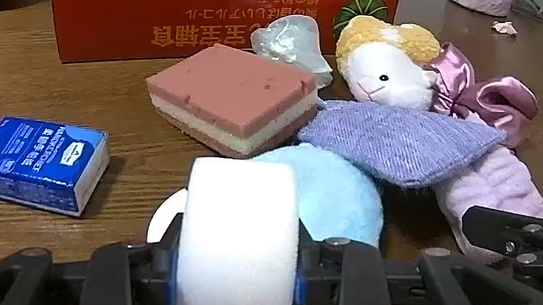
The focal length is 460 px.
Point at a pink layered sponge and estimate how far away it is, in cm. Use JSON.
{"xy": [232, 101], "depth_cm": 28.6}
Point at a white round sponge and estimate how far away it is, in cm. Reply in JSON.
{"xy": [235, 253], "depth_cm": 10.6}
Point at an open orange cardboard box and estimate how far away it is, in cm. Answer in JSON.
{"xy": [214, 8], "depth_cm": 39.5}
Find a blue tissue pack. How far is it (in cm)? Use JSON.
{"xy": [37, 164], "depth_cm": 24.2}
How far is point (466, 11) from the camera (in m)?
0.635
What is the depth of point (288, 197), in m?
0.116
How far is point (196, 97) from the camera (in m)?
0.295
